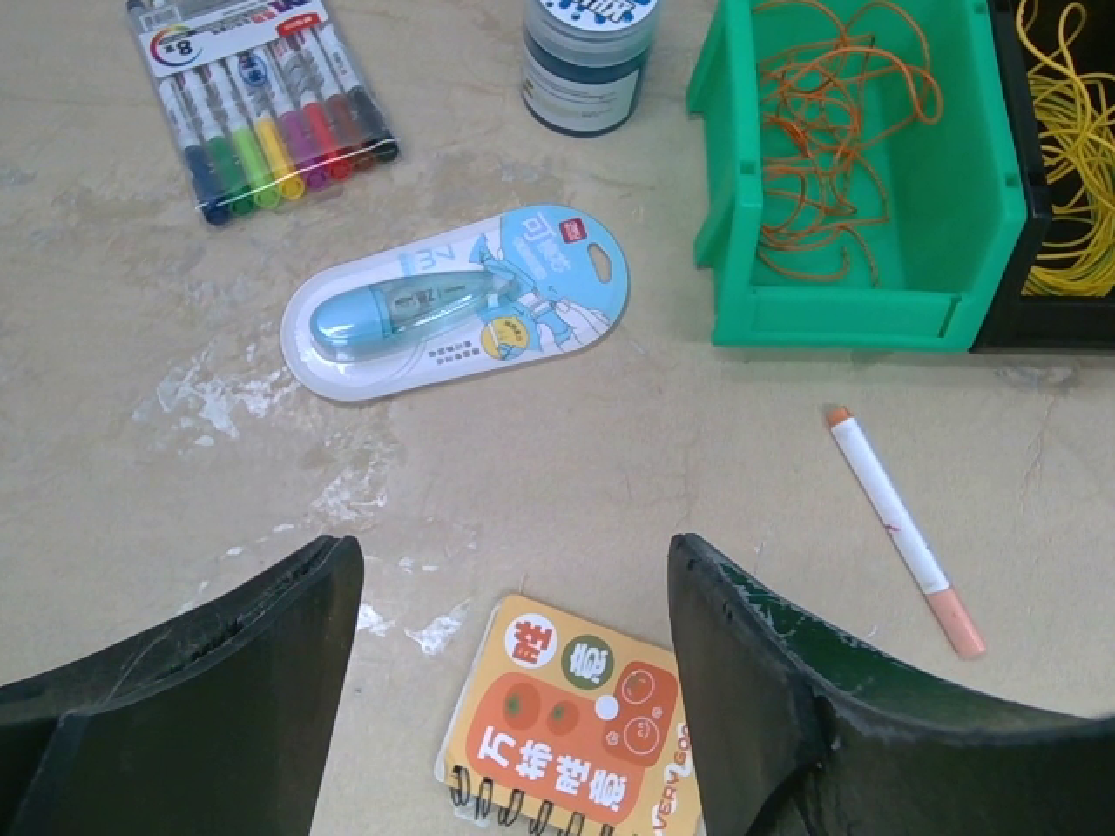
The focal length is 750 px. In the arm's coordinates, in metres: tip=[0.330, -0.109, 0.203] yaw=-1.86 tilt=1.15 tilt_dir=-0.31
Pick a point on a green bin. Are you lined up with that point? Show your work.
Green bin: at (830, 316)
Going straight down, the gripper lands at: (507, 617)
Error right in the image ≈ 0.140 m
Error up in the image ≈ 0.126 m
Image right, in the arm's axes = (cos(yaw), sin(yaw)) = (cos(-1.86), sin(-1.86)) = (-0.285, -0.958)
Image up, in the arm's axes = (-sin(yaw), cos(yaw)) = (0.958, -0.285)
Move = error right * image right + error up * image up = 0.140 * (-0.285, -0.958) + 0.126 * (0.958, -0.285) = (0.081, -0.170) m
Goal = tip + move = (0.330, -0.109) + (0.081, -0.170) = (0.411, -0.279) m
Length of the move = sqrt(0.081^2 + (-0.170)^2) = 0.188 m
Lined up (within 0.02 m)? 0.188 >= 0.02, so no
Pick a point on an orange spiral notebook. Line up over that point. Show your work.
Orange spiral notebook: at (579, 713)
Going straight down, the gripper lands at: (507, 617)
Error right in the image ≈ 0.030 m
Error up in the image ≈ -0.038 m
Image right, in the arm's axes = (cos(yaw), sin(yaw)) = (cos(-1.86), sin(-1.86)) = (-0.285, -0.958)
Image up, in the arm's axes = (-sin(yaw), cos(yaw)) = (0.958, -0.285)
Move = error right * image right + error up * image up = 0.030 * (-0.285, -0.958) + (-0.038) * (0.958, -0.285) = (-0.045, -0.018) m
Goal = tip + move = (0.330, -0.109) + (-0.045, -0.018) = (0.285, -0.127) m
Length of the move = sqrt((-0.045)^2 + (-0.018)^2) = 0.048 m
Already lined up (within 0.02 m)? 0.048 >= 0.02, so no
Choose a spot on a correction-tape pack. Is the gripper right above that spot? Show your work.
Correction-tape pack: at (455, 305)
Going straight down, the gripper lands at: (507, 617)
Error right in the image ≈ -0.027 m
Error up in the image ≈ 0.138 m
Image right, in the arm's axes = (cos(yaw), sin(yaw)) = (cos(-1.86), sin(-1.86)) = (-0.285, -0.958)
Image up, in the arm's axes = (-sin(yaw), cos(yaw)) = (0.958, -0.285)
Move = error right * image right + error up * image up = -0.027 * (-0.285, -0.958) + 0.138 * (0.958, -0.285) = (0.140, -0.013) m
Goal = tip + move = (0.330, -0.109) + (0.140, -0.013) = (0.470, -0.122) m
Length of the move = sqrt(0.140^2 + (-0.013)^2) = 0.141 m
Lined up (within 0.02 m)? 0.141 >= 0.02, so no
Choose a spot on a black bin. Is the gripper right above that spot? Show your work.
Black bin: at (1089, 323)
Going straight down, the gripper lands at: (507, 617)
Error right in the image ≈ 0.262 m
Error up in the image ≈ 0.128 m
Image right, in the arm's axes = (cos(yaw), sin(yaw)) = (cos(-1.86), sin(-1.86)) = (-0.285, -0.958)
Image up, in the arm's axes = (-sin(yaw), cos(yaw)) = (0.958, -0.285)
Move = error right * image right + error up * image up = 0.262 * (-0.285, -0.958) + 0.128 * (0.958, -0.285) = (0.048, -0.287) m
Goal = tip + move = (0.330, -0.109) + (0.048, -0.287) = (0.378, -0.396) m
Length of the move = sqrt(0.048^2 + (-0.287)^2) = 0.291 m
Lined up (within 0.02 m)? 0.291 >= 0.02, so no
